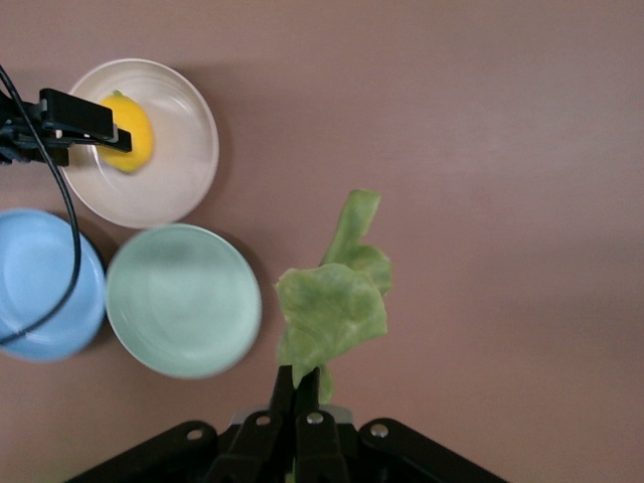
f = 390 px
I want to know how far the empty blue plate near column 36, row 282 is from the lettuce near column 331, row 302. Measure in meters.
0.535 m
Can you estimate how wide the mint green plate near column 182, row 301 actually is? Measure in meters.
0.196 m
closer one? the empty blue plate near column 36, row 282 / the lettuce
the lettuce
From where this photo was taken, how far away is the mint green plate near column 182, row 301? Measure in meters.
0.501 m
